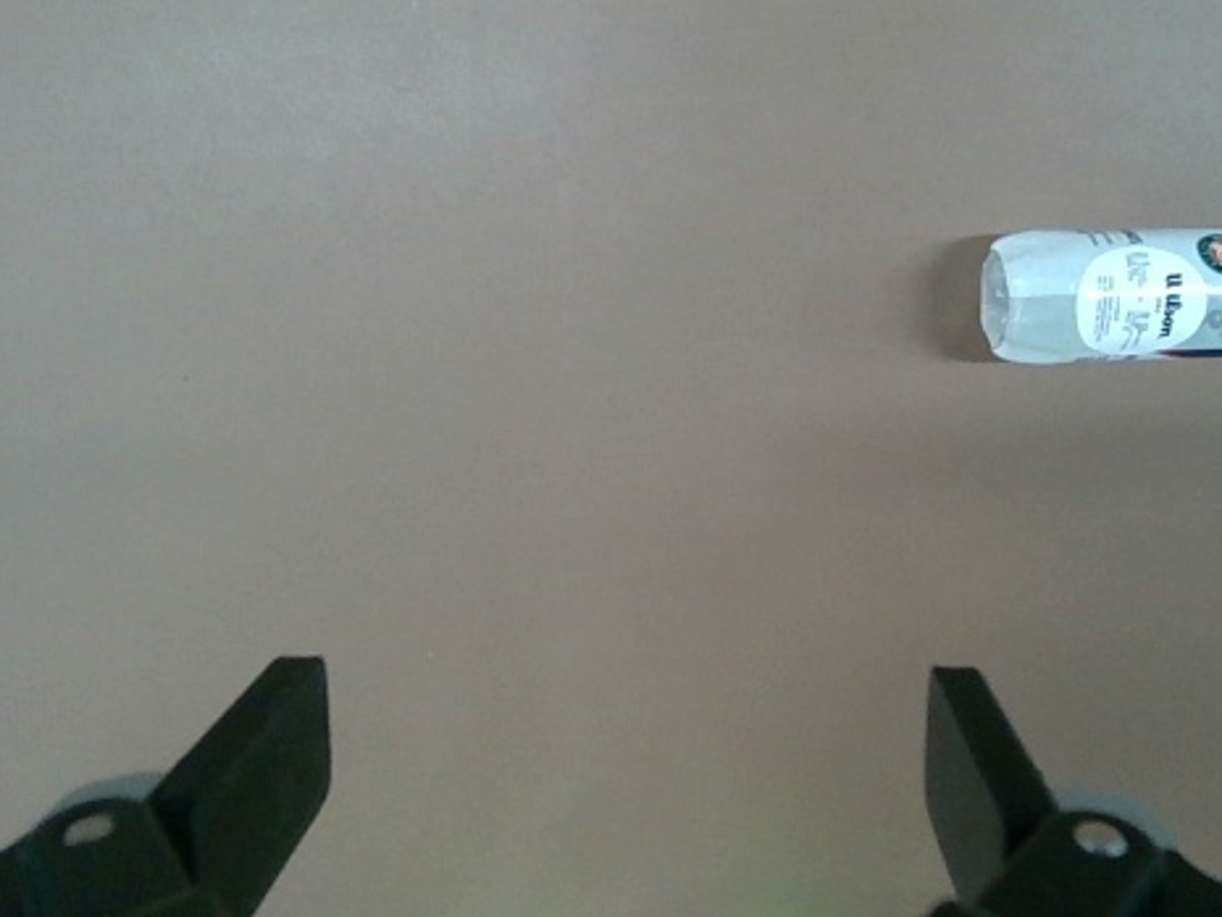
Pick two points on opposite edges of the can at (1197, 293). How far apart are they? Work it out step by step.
Actual size ~ 6.9 cm
Endpoints: (1196, 230), (1199, 356)
Size in the image = sqrt((1199 - 1196)**2 + (356 - 230)**2) = 126 px
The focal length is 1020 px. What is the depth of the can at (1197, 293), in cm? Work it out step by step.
Depth = focal length * actual size / size in the image = 1020 * 6.9 / 126 = 55.9 cm
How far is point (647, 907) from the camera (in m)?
0.687
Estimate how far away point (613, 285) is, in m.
0.619
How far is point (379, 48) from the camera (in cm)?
59.9
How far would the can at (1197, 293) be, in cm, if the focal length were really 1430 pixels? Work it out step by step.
Depth = focal length * actual size / size in the image = 1430 * 6.9 / 126 = 78.3 cm
